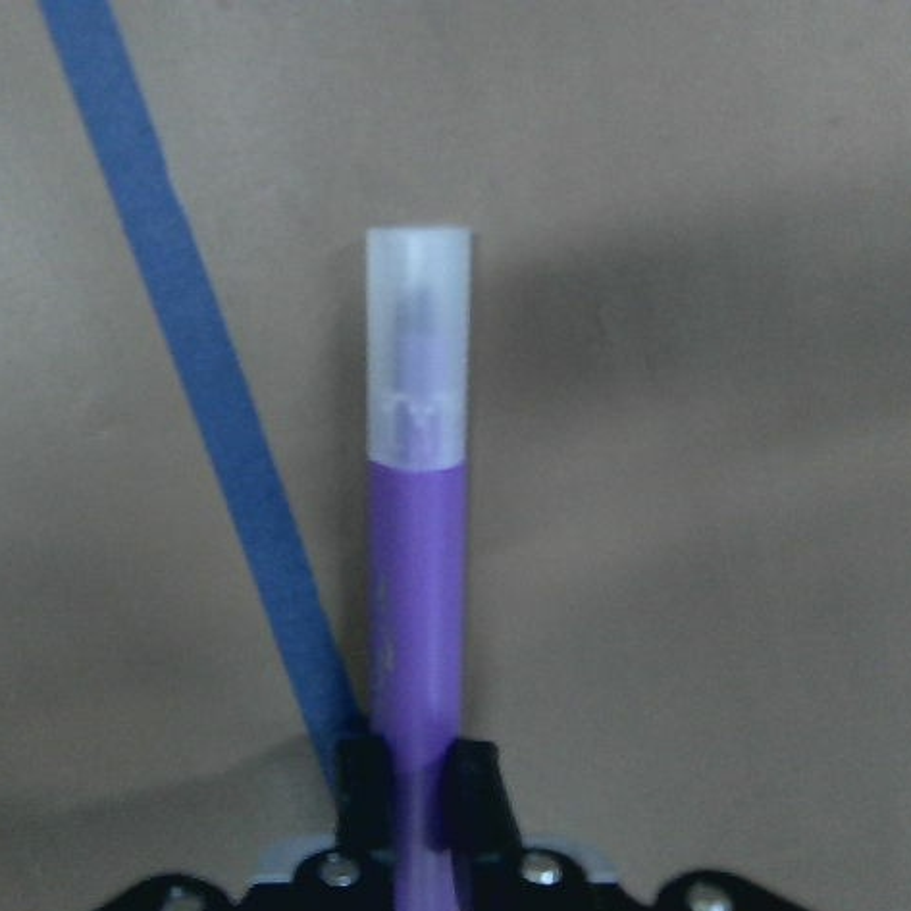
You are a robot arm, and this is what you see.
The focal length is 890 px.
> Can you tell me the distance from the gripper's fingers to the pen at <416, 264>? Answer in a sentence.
The Euclidean distance from the gripper fingertips to the pen at <416, 264> is 9.2 centimetres.
